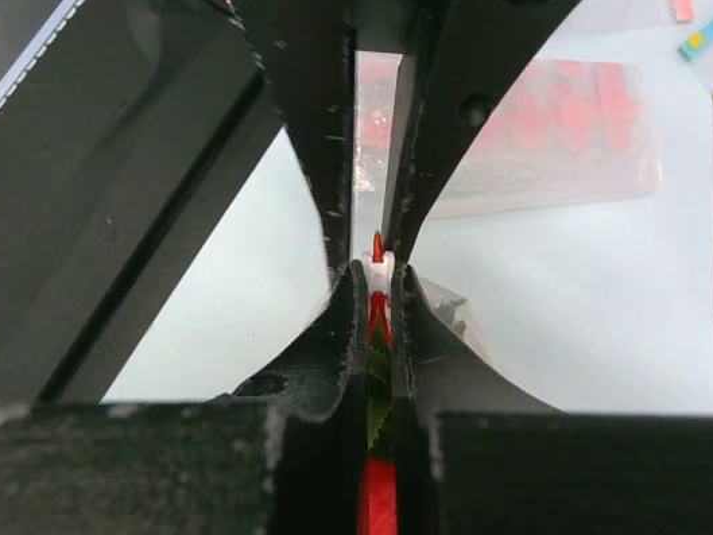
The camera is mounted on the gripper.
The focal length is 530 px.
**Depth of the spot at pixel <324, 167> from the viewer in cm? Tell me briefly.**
14 cm, roughly.

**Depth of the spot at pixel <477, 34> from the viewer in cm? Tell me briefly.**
10 cm, roughly.

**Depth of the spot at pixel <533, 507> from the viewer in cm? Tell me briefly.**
4 cm, roughly.

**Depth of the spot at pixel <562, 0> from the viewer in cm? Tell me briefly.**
10 cm, roughly.

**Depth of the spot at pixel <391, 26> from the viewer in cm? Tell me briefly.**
12 cm, roughly.

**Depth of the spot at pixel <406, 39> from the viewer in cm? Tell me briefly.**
13 cm, roughly.

